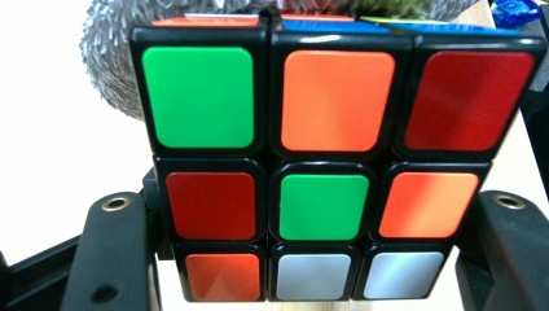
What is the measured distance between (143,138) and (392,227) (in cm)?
18.7

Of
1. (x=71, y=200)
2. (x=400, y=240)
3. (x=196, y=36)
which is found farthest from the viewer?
(x=71, y=200)

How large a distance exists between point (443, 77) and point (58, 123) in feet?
0.86

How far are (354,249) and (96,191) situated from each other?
182 millimetres

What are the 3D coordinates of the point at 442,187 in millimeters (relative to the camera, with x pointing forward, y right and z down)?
(61, 37, 7)

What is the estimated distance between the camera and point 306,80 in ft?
0.16

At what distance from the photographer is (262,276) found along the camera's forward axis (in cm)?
7.7

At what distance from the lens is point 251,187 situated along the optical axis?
0.06 metres

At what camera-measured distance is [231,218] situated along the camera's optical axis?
0.07 metres

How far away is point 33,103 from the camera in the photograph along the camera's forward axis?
23.5 cm

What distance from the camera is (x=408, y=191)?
0.06 m

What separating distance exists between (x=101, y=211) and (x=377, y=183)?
2.53 inches

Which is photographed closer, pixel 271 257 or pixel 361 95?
pixel 361 95

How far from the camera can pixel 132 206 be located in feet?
0.22

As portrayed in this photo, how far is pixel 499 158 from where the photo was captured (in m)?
0.17

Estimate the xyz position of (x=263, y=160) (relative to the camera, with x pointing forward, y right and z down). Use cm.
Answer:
(6.0, -0.2, 0.1)

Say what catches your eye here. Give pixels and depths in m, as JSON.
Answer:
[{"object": "cube", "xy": [333, 161], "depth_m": 0.058}]

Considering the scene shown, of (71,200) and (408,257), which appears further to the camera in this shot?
(71,200)
